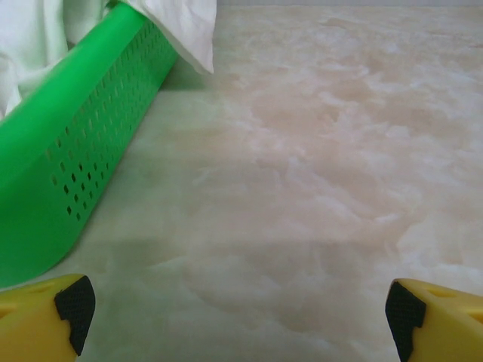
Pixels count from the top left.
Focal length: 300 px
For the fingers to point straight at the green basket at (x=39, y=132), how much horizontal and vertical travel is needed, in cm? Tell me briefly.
Jog 6.1 cm left and 4.7 cm up.
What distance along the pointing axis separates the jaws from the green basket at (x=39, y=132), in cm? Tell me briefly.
Roughly 1.8 cm.
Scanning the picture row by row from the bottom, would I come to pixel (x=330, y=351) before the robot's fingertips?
Yes.
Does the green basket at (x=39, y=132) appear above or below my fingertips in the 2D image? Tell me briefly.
In the 2D image, the green basket at (x=39, y=132) is above the fingertips.
